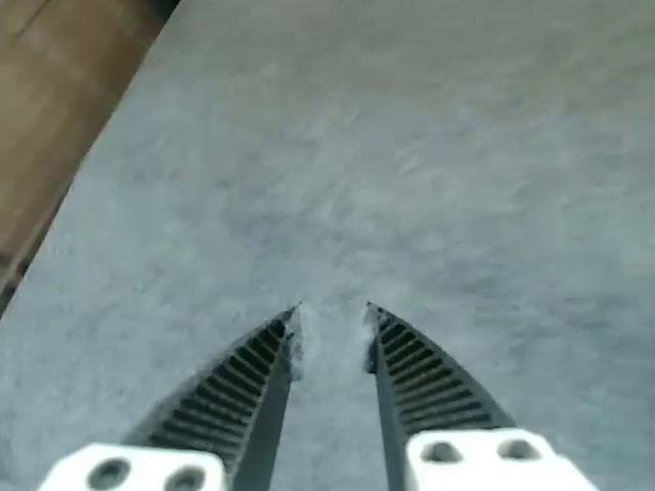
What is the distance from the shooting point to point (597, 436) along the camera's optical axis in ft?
0.775

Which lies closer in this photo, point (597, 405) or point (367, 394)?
point (597, 405)

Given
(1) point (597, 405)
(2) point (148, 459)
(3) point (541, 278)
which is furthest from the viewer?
(3) point (541, 278)

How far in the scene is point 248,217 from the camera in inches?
14.20

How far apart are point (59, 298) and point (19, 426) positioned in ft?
0.344

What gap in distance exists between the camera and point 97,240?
1.340ft

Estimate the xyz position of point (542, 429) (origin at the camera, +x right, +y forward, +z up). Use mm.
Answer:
(114, 245, -97)

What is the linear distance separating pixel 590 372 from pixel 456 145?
0.536ft

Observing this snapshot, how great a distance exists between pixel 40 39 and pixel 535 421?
23.96 inches

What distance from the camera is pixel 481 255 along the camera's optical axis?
0.946ft

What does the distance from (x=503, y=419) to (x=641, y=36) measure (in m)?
0.334

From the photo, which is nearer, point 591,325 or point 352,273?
point 591,325

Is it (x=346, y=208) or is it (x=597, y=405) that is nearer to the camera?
(x=597, y=405)

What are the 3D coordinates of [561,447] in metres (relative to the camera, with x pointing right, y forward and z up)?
(0.121, 0.239, -0.104)

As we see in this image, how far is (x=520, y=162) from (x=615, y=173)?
5.4cm

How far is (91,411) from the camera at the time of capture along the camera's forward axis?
0.349 meters

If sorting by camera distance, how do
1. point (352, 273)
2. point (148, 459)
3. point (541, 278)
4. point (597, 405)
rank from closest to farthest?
point (148, 459) < point (597, 405) < point (541, 278) < point (352, 273)

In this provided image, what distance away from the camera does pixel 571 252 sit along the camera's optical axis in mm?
272

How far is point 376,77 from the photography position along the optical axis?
366 mm

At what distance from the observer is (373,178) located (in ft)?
1.096

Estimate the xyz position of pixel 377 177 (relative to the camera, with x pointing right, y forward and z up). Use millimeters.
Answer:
(36, 333, 49)

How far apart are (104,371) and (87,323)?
47 mm

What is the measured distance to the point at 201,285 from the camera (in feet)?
1.159
